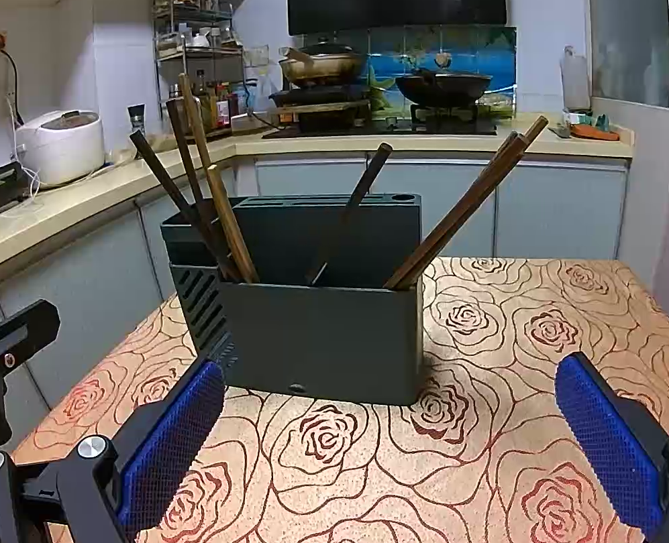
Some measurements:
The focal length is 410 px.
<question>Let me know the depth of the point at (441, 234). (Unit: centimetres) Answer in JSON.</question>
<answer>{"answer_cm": 24.7}</answer>
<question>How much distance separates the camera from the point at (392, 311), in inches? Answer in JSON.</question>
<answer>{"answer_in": 11.6}</answer>
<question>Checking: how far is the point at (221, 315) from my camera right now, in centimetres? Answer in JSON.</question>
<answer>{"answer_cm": 34.3}</answer>
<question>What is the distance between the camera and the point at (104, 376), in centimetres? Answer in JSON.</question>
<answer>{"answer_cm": 40.2}</answer>
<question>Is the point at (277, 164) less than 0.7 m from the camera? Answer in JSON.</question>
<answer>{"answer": false}</answer>
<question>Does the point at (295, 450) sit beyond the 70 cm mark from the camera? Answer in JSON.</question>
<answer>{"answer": false}</answer>
